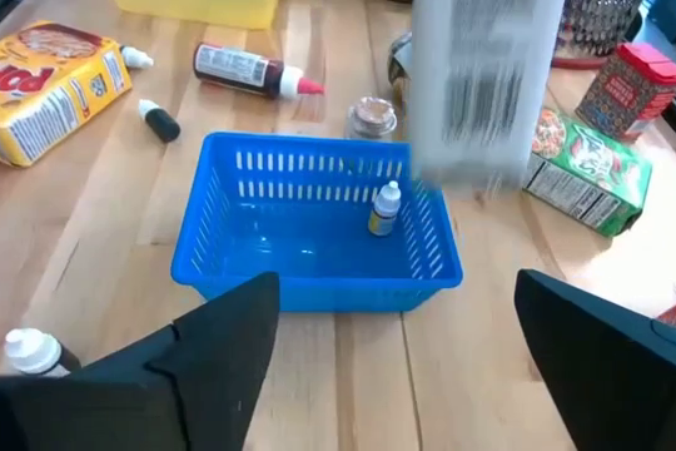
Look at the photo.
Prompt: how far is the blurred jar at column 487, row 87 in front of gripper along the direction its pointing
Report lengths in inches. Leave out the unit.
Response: 2.1

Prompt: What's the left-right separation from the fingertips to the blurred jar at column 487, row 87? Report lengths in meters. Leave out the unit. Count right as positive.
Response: 0.030

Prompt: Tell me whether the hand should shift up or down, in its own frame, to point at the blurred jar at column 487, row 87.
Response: up

